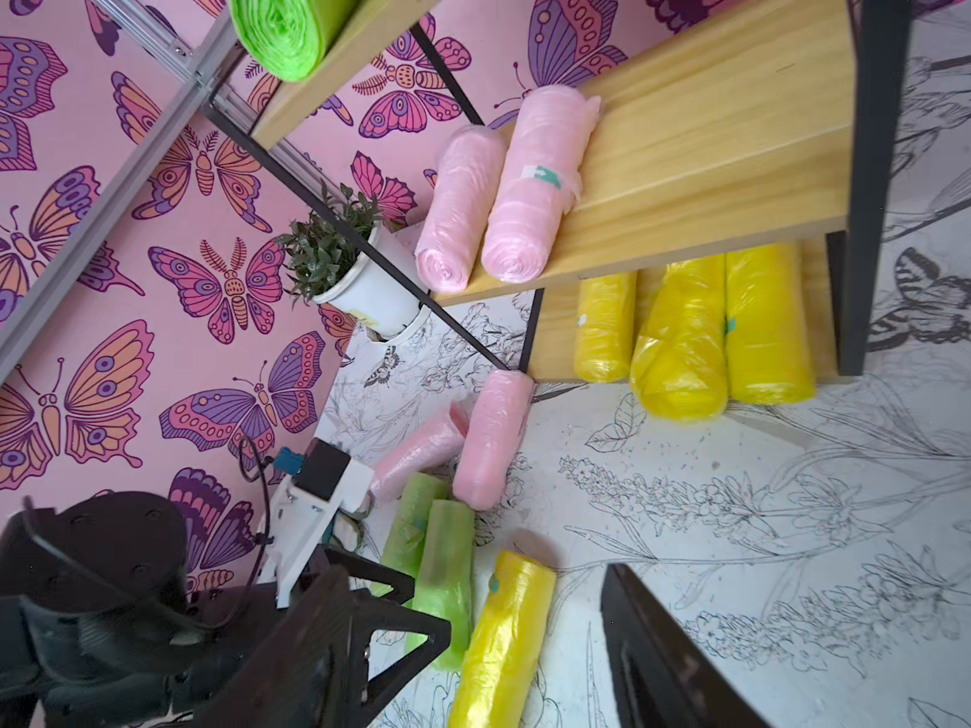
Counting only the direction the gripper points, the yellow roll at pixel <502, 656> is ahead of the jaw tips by 12.9 cm.
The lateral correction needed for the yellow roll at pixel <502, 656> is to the right.
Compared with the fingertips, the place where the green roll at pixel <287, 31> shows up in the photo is higher.
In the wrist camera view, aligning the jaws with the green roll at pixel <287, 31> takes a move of 9.1 cm left and 13.1 cm up.
